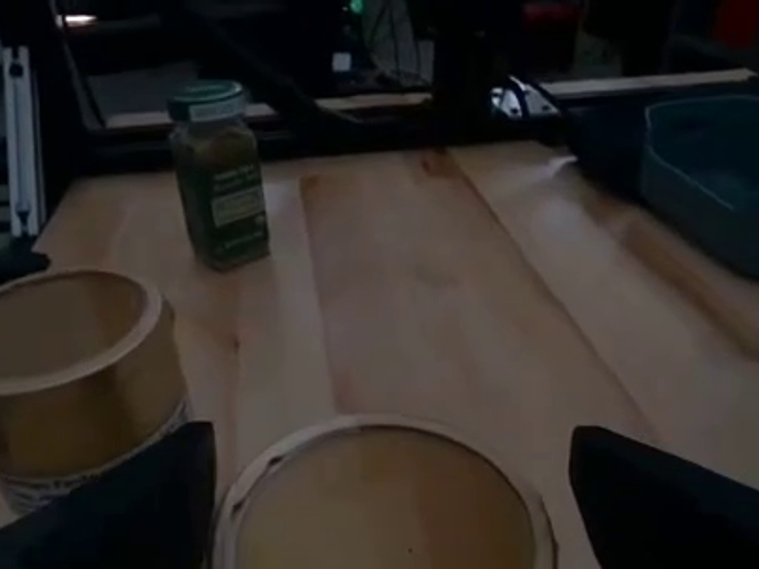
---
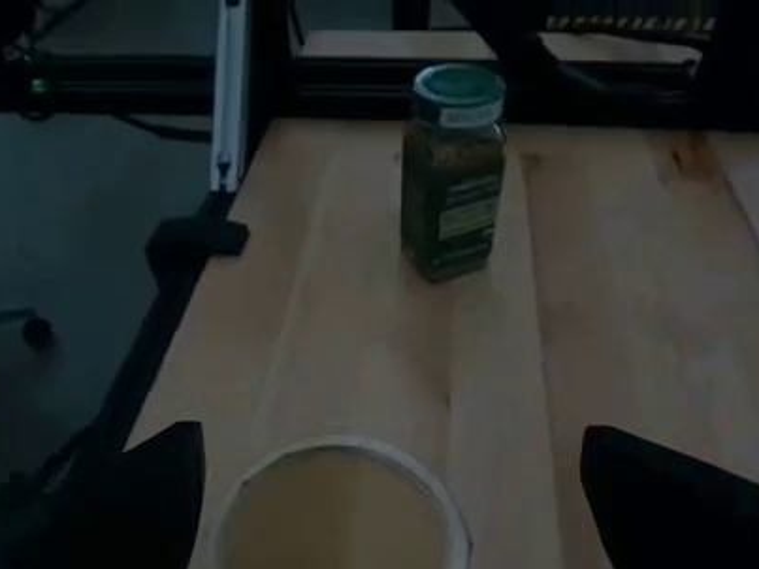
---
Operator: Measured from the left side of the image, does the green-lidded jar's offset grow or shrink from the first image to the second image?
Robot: grow
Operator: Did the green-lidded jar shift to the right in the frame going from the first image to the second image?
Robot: yes
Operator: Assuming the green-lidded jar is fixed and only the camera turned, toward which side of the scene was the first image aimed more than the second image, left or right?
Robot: right
